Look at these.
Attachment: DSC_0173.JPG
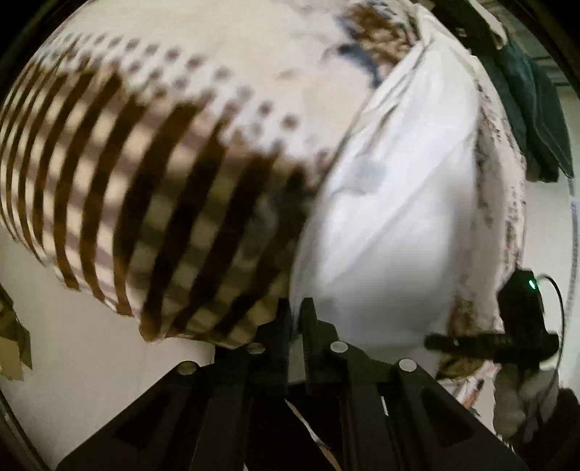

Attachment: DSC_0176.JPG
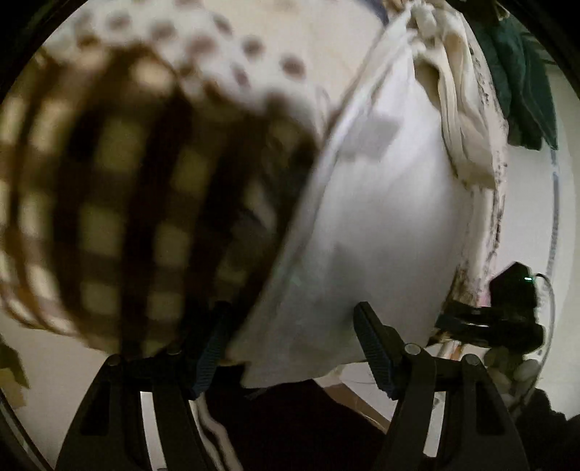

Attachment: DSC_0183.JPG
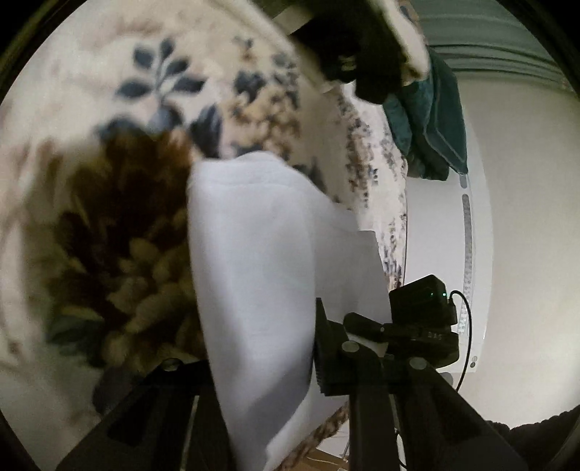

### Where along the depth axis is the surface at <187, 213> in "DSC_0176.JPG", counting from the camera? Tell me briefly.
Roughly 0.083 meters.

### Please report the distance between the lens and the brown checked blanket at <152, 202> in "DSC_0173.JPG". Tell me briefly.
Roughly 0.099 meters.

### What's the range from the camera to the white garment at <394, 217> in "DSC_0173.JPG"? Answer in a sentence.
The depth is 0.155 meters.

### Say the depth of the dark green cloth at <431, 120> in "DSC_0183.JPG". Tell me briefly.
Roughly 0.611 meters.

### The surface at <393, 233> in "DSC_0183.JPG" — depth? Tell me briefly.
0.645 meters from the camera.

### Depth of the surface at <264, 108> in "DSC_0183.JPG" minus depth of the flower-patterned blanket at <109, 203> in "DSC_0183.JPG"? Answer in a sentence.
The surface at <264, 108> in "DSC_0183.JPG" is farther by 0.103 meters.

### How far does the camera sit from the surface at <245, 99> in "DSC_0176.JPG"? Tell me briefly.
Looks like 0.079 meters.

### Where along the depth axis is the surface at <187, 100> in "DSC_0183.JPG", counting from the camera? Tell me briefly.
Estimated at 0.132 meters.

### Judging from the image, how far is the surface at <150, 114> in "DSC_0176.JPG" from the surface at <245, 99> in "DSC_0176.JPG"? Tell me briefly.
0.041 meters

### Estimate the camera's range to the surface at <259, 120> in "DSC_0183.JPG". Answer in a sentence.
That's 0.196 meters.

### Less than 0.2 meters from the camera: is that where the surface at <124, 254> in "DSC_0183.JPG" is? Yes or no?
yes

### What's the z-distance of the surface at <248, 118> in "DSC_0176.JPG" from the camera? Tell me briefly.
Roughly 0.082 meters from the viewpoint.

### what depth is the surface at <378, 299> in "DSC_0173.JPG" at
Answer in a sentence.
I'd say 0.166 meters.

